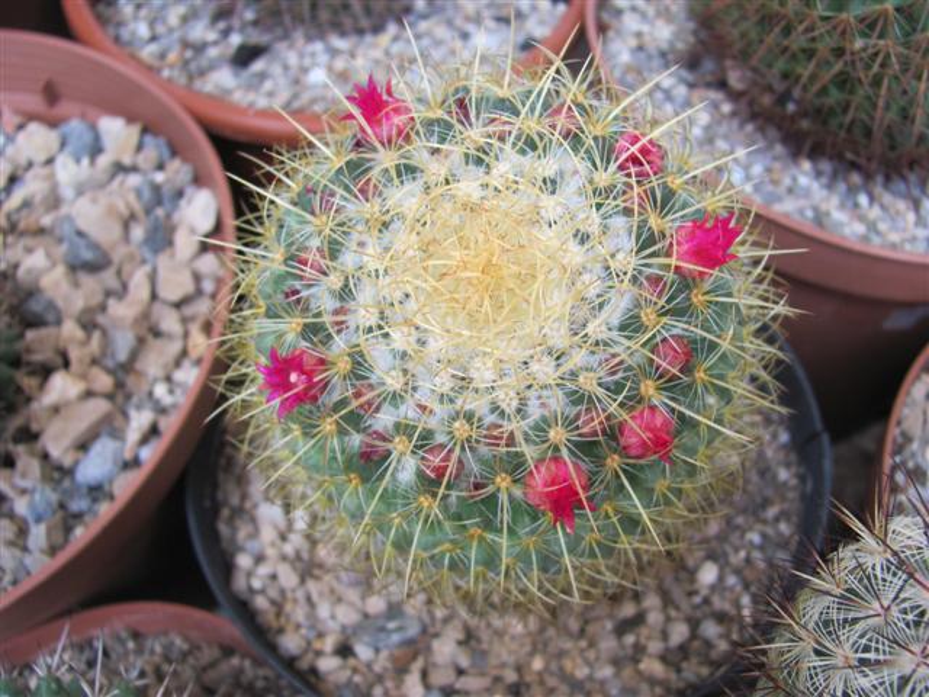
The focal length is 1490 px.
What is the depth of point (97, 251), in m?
0.286
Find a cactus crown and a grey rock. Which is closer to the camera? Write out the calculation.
Cactus crown: pixel (502, 328), depth ≈ 20.0 cm
Grey rock: pixel (389, 630), depth ≈ 26.0 cm
Compare the depths: 20.0 < 26.0
Closer to the camera: cactus crown
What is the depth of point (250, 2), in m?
0.315
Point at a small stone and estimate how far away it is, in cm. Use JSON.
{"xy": [76, 426], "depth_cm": 27.0}
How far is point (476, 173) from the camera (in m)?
0.210
